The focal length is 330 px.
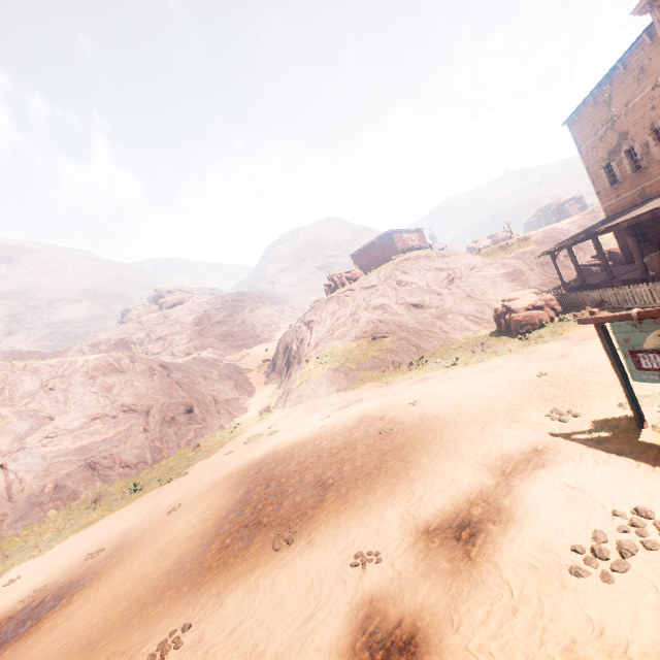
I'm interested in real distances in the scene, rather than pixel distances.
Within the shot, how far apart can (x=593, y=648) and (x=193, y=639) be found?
5.70 metres

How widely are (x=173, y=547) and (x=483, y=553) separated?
844 cm

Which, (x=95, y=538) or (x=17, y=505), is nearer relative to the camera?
(x=95, y=538)

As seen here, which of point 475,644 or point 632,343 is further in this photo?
point 632,343

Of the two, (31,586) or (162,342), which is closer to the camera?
(31,586)

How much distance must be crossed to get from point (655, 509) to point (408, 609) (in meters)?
3.50

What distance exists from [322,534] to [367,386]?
12974 millimetres

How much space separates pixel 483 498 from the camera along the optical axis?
235 inches

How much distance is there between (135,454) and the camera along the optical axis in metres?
21.4

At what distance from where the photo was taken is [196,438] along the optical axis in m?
23.4

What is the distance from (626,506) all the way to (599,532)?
2.48ft

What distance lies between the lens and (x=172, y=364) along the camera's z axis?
3403cm

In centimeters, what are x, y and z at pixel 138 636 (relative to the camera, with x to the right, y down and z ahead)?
(-352, 564, 607)

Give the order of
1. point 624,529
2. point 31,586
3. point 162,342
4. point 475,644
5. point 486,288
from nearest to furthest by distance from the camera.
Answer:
point 475,644, point 624,529, point 31,586, point 486,288, point 162,342

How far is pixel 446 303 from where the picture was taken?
86.4 ft

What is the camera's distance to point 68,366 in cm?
2623

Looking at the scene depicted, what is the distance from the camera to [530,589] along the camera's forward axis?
392 cm

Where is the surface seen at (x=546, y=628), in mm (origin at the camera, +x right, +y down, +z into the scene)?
(2238, 3092, 3418)

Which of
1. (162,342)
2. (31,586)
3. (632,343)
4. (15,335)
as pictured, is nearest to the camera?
(632,343)

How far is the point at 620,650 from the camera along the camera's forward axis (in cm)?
302

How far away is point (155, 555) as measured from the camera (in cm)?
916

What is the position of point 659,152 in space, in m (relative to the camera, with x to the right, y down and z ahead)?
(16.33, -8.82, 16.36)

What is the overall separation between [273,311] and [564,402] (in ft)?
193
